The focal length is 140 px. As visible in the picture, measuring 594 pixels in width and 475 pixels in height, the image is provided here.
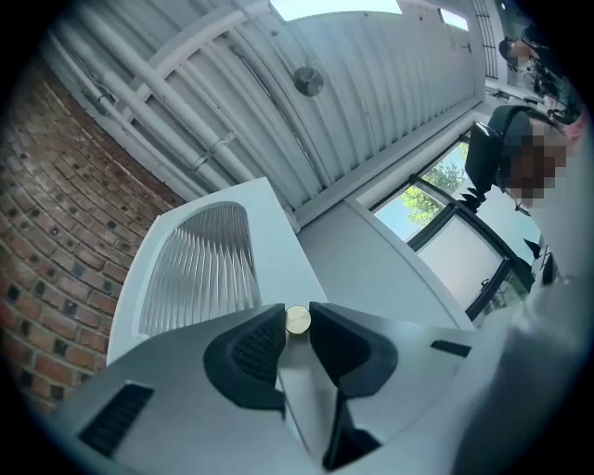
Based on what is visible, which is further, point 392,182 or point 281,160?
point 392,182

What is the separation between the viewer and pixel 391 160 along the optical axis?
1448mm

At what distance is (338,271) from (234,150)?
147.7cm

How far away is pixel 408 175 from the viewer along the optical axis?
1566 mm

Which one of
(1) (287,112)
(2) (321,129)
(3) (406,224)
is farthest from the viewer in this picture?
(3) (406,224)

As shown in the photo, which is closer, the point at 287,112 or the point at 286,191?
the point at 287,112

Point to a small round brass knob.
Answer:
(298, 319)

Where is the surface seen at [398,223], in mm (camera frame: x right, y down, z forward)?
(1215, -143, 1460)

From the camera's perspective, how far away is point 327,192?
1670 mm

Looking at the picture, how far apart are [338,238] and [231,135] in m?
1.296

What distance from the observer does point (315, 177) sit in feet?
5.276

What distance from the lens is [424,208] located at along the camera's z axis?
1357 mm

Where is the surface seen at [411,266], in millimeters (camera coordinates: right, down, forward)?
(923, 256, 930)

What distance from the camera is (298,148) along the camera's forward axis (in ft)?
4.304

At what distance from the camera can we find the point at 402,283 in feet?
2.998

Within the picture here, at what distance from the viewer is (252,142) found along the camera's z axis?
111.5 centimetres

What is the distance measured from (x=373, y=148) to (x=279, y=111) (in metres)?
1.243

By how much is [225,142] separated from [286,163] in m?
0.725
